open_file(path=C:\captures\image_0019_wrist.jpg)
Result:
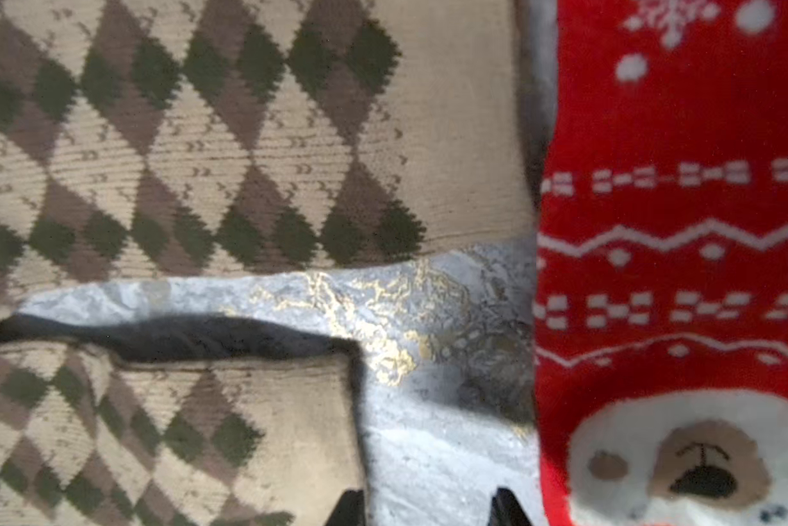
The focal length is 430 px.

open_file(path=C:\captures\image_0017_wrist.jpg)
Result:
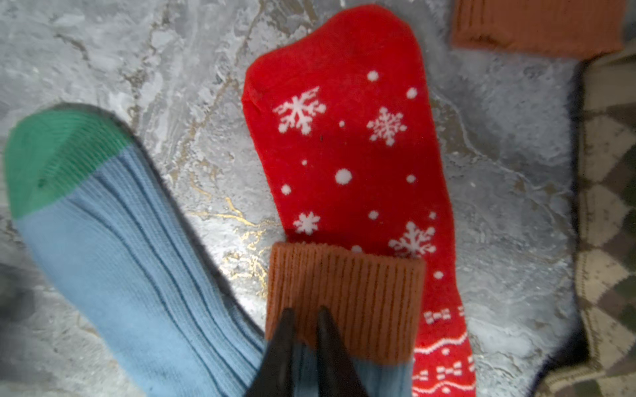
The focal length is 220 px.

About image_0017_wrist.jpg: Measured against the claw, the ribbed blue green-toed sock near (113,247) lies left.
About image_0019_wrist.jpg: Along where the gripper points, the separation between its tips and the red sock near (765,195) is 20mm.
